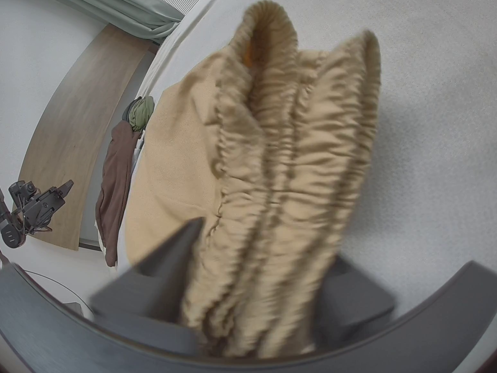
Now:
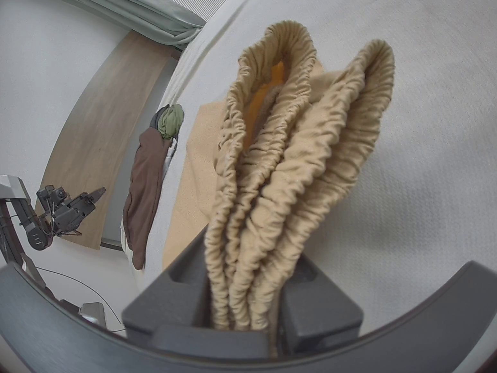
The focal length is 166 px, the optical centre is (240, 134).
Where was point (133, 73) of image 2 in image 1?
[109, 68]
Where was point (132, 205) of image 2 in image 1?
[104, 201]
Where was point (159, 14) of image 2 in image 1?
[137, 8]
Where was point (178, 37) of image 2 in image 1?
[155, 31]
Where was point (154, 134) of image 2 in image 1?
[125, 127]
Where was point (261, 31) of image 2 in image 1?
[228, 16]
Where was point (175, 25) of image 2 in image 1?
[153, 18]
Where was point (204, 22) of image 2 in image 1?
[182, 15]
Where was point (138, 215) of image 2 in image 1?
[109, 211]
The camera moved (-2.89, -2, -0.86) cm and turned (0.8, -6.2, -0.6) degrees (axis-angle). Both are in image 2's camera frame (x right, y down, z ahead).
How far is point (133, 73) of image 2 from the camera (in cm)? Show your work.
In image 1: (109, 68)
Lens distortion: too large to triangulate
Depth by eye ~ 98.0 cm
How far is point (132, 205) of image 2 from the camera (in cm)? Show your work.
In image 1: (104, 201)
Lens distortion: too large to triangulate
Depth by eye ~ 43.8 cm
